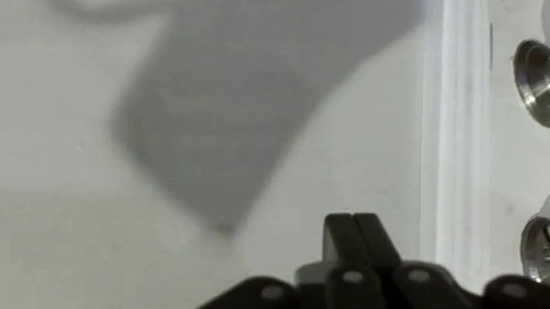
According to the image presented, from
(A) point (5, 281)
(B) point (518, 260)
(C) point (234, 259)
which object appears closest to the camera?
(A) point (5, 281)

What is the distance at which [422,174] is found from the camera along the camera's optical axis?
1.133ft

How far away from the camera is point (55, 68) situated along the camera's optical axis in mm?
240

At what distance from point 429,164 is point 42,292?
232mm

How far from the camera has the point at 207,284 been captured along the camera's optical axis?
253mm

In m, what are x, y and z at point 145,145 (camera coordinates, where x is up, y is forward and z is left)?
(0.004, 0.253, 0.057)

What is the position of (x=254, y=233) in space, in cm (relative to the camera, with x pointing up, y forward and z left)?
(-3.8, 27.3, 1.0)

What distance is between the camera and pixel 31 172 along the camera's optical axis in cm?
22.2

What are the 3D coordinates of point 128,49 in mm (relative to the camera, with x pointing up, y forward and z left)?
(47, 261, 66)

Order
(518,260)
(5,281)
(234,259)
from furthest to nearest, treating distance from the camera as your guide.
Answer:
(518,260)
(234,259)
(5,281)

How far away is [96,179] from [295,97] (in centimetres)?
11.8

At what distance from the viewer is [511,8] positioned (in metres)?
0.452

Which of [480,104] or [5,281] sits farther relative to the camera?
[480,104]

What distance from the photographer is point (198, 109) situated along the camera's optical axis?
0.274 metres

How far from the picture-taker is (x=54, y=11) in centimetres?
24.8

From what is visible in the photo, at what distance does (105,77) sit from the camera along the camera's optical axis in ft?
0.824

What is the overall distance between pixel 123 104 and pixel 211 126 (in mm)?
44

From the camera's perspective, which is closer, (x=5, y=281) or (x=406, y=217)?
(x=5, y=281)

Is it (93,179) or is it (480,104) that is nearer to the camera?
(93,179)

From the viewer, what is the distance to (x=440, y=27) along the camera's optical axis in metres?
0.390

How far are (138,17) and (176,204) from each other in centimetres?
8.8

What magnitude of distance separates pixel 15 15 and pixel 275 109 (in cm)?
12.7

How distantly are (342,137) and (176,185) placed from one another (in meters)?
0.105
